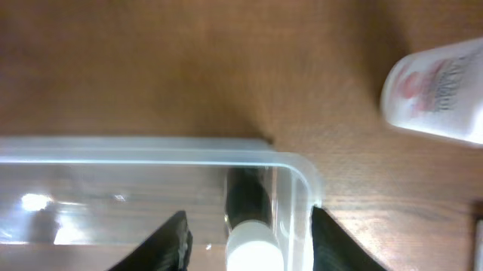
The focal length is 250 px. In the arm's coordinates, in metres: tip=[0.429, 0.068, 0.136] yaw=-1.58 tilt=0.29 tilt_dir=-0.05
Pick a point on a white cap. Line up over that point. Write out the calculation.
White cap: pixel (253, 252)
Where the gripper would land: (238, 151)
Error right in the image ≈ 0.007 m
Error up in the image ≈ -0.029 m
Image right, in the arm's axes = (cos(yaw), sin(yaw)) = (cos(-1.58), sin(-1.58)) = (-0.009, -1.000)
Image up, in the arm's axes = (-sin(yaw), cos(yaw)) = (1.000, -0.009)
Move = error right * image right + error up * image up = 0.007 * (-0.009, -1.000) + (-0.029) * (1.000, -0.009) = (-0.029, -0.007) m
Target = tip + move = (0.429, 0.068) + (-0.029, -0.007) = (0.400, 0.061) m
Length of the move = sqrt((-0.029)^2 + (-0.007)^2) = 0.030 m
Lined up before the move (within 0.02 m)? 0.030 >= 0.02, so no
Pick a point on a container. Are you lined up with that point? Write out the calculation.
Container: pixel (432, 98)
Where the gripper would land: (238, 151)
Error right in the image ≈ 0.131 m
Error up in the image ≈ 0.050 m
Image right, in the arm's axes = (cos(yaw), sin(yaw)) = (cos(-1.58), sin(-1.58)) = (-0.009, -1.000)
Image up, in the arm's axes = (-sin(yaw), cos(yaw)) = (1.000, -0.009)
Move = error right * image right + error up * image up = 0.131 * (-0.009, -1.000) + 0.050 * (1.000, -0.009) = (0.049, -0.131) m
Target = tip + move = (0.429, 0.068) + (0.049, -0.131) = (0.478, -0.063) m
Length of the move = sqrt(0.049^2 + (-0.131)^2) = 0.140 m
Lined up (within 0.02 m)? 0.140 >= 0.02, so no
